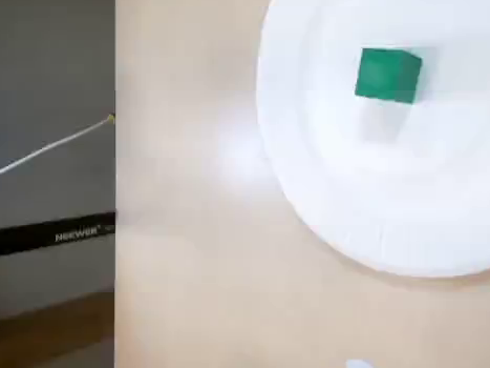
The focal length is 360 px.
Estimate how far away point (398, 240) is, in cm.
19.2
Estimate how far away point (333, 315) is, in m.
0.24
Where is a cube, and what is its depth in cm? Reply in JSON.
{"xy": [389, 77], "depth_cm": 17.0}
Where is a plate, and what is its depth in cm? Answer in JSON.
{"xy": [474, 203], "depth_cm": 16.5}
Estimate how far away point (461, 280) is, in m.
0.18
